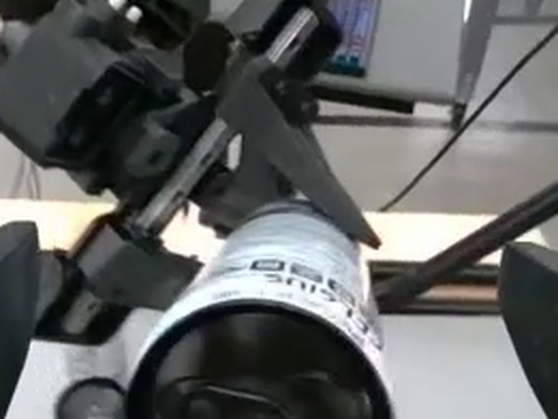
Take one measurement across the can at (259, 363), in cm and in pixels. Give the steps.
Physical size ≈ 4.7 cm
Endpoints: (137, 363), (381, 363)
Apparent size = 381 - 137 = 244 px
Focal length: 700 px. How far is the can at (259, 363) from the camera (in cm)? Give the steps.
Depth = focal length · physical size / apparent size = 700 · 4.7 / 244 = 13.5 cm
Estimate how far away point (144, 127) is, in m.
0.277
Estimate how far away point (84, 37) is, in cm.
25.2
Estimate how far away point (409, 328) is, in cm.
73.7
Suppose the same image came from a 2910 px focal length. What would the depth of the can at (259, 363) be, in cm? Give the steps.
Depth = focal length · physical size / apparent size = 2910 · 4.7 / 244 = 56.1 cm
